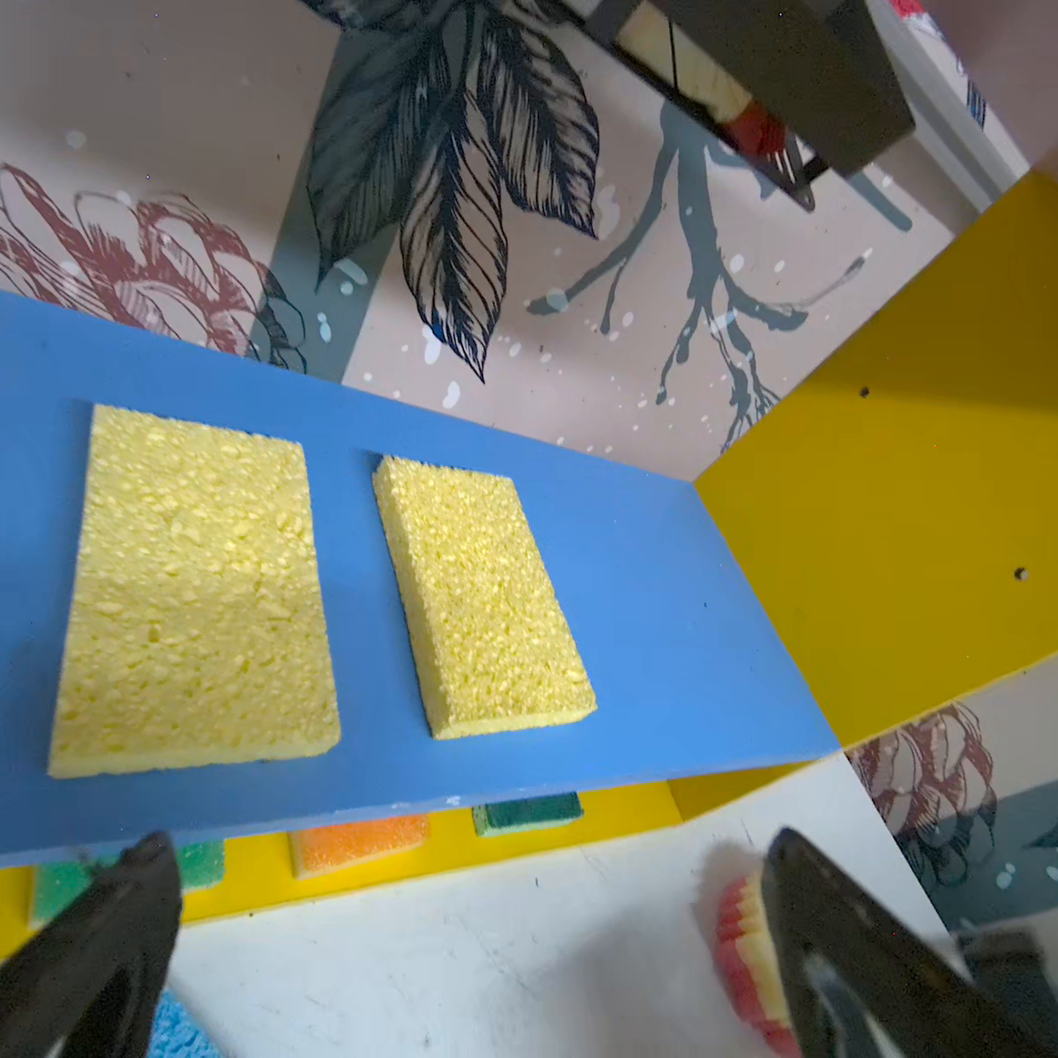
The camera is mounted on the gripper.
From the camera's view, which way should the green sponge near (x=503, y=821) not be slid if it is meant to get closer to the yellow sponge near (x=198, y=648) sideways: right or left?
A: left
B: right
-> B
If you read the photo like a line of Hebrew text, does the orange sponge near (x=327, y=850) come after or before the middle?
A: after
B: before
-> A
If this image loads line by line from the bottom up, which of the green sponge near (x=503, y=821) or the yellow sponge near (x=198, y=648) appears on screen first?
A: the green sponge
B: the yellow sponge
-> A
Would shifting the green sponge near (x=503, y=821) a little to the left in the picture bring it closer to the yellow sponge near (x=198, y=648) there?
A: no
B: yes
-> B
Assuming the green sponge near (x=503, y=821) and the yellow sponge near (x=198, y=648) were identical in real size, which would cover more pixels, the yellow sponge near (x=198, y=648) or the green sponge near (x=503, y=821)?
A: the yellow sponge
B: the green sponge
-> A
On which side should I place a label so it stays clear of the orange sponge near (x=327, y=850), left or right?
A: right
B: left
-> A
